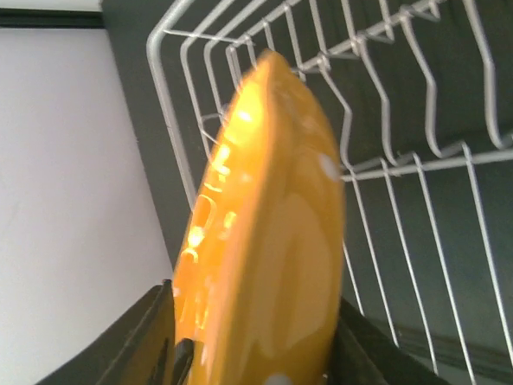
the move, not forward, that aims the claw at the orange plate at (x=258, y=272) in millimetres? right: 3 mm and up: 26 mm
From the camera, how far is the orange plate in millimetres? 68 mm
